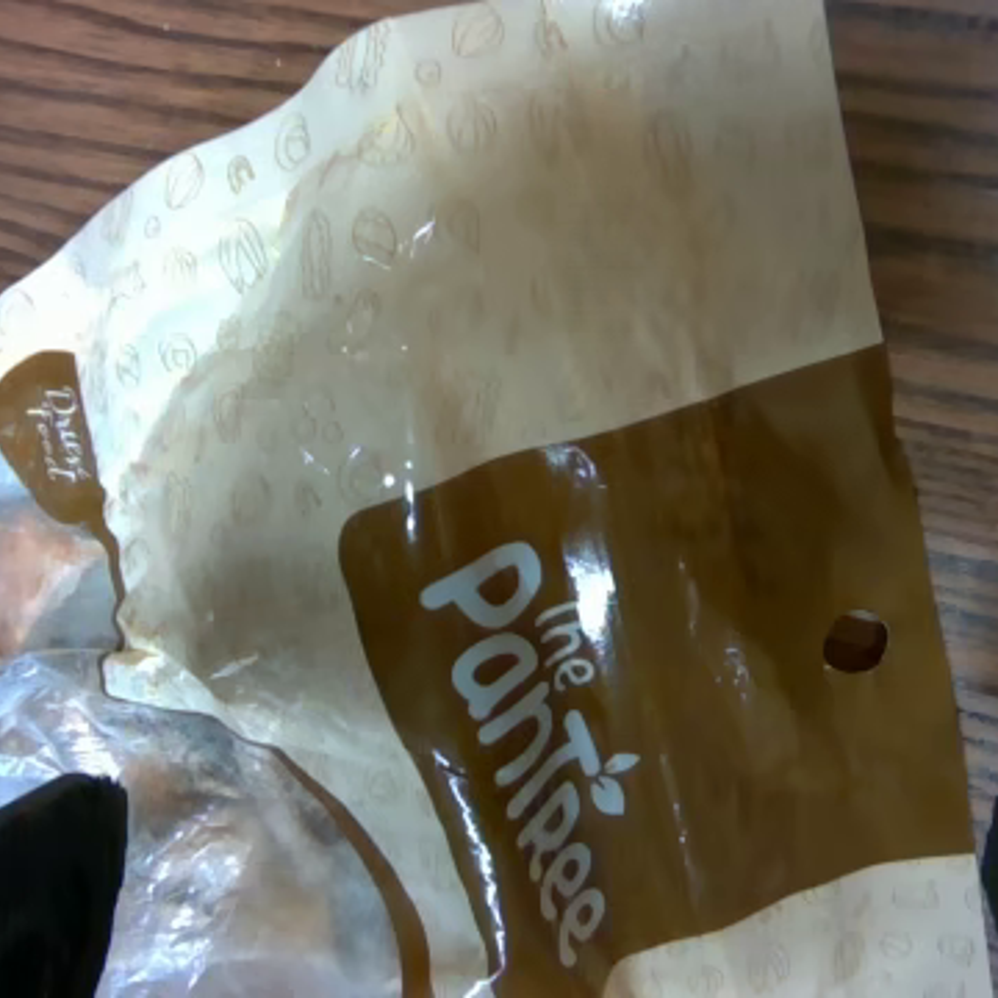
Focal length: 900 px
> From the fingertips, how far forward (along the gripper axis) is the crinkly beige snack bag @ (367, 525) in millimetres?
10 millimeters
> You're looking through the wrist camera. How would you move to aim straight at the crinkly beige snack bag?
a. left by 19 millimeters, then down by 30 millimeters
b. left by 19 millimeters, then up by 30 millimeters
b
